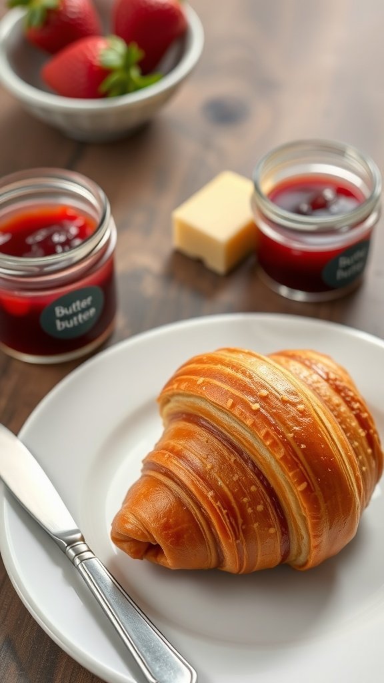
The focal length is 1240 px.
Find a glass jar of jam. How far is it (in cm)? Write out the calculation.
Pixel: (315, 218)
Endpoints: (308, 300), (321, 140)
Size in pixels = sqrt((321 - 308)**2 + (300 - 140)**2) = 161 px
Actual size ~ 7.7 cm
Distance from the camera = focal length * actual size / size in pixels = 1240 * 7.7 / 161 = 59.3 cm
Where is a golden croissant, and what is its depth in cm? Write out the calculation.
Pixel: (253, 465)
Endpoints: (117, 545), (361, 399)
Size in pixels = sqrt((361 - 117)**2 + (545 - 399)**2) = 284 px
Actual size ~ 10.9 cm
Distance from the camera = focal length * actual size / size in pixels = 1240 * 10.9 / 284 = 47.6 cm
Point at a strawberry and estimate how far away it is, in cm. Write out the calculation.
Pixel: (96, 68)
Endpoints: (41, 73), (159, 74)
Size in pixels = sqrt((159 - 41)**2 + (74 - 73)**2) = 118 px
Actual size ~ 6.1 cm
Distance from the camera = focal length * actual size / size in pixels = 1240 * 6.1 / 118 = 64.1 cm
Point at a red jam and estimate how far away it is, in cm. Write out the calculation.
Pixel: (307, 254)
Endpoints: (307, 291), (320, 176)
Size in pixels = sqrt((320 - 307)**2 + (291 - 176)**2) = 116 px
Actual size ~ 5.6 cm
Distance from the camera = focal length * actual size / size in pixels = 1240 * 5.6 / 116 = 59.9 cm
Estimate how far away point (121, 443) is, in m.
0.542
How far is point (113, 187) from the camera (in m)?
0.663
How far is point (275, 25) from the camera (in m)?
0.759
